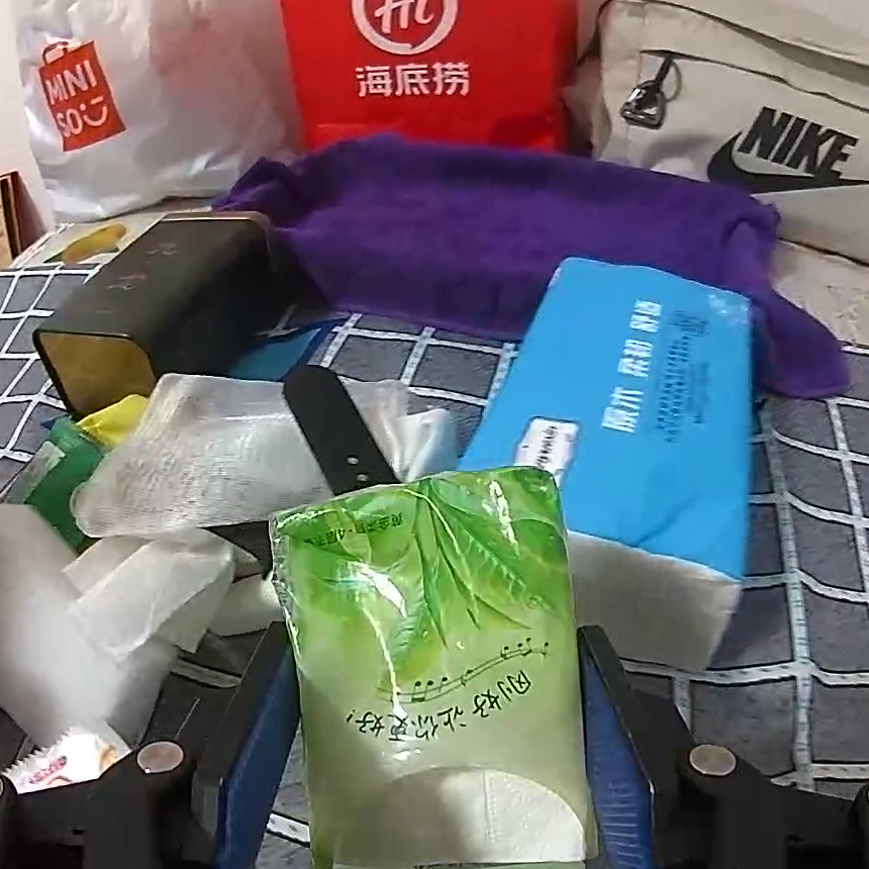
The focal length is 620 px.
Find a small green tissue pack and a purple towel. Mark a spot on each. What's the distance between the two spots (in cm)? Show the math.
Small green tissue pack: at (425, 597), depth: about 10.2 cm
Purple towel: at (449, 269), depth: about 29.9 cm
Gap in the image plane: about 12.5 cm
Depth gap = 29.9 - 10.2 = 19.7 cm
Total distance = sqrt(gap in the image plane^2 + depth gap^2) = sqrt(12.5^2 + 19.7^2) = 23.3 cm
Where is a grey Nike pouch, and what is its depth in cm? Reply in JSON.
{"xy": [746, 91], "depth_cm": 34.8}
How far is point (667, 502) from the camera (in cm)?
16.3
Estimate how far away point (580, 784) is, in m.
0.094
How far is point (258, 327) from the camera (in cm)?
32.3
